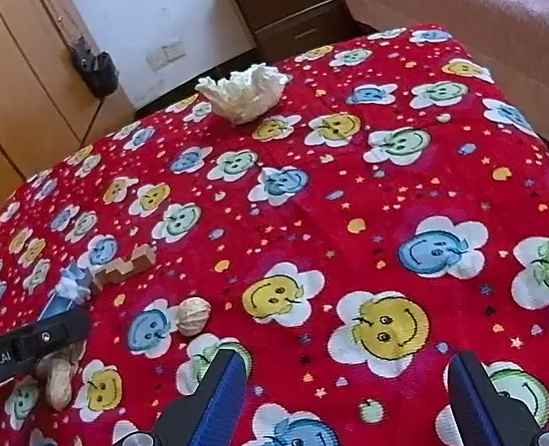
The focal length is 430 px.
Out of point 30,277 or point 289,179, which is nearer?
point 289,179

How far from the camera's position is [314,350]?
16.4 centimetres

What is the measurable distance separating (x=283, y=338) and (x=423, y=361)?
0.060m

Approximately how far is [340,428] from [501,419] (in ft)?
0.241

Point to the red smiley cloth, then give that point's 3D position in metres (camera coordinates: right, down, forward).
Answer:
(431,203), at (0.072, -0.010, 0.192)

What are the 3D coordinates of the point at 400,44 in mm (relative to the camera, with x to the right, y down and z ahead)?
(104, -158, 344)

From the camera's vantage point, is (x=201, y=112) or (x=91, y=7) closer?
(x=201, y=112)

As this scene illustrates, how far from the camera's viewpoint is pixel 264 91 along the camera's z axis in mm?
308

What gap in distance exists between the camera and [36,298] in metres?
0.298

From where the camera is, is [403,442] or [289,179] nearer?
[403,442]

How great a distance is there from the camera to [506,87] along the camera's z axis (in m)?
0.817

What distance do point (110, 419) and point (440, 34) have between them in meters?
0.378

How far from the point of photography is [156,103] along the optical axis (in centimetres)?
203.2

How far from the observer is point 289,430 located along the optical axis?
0.145 meters

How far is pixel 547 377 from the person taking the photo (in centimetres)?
11.4

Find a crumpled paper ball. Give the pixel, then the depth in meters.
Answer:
(242, 94), 0.316 meters

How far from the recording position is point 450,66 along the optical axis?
28.0 cm

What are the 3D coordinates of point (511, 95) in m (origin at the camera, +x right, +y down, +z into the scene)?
(0.507, -0.291, 0.816)

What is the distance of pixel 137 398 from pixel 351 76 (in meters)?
0.276
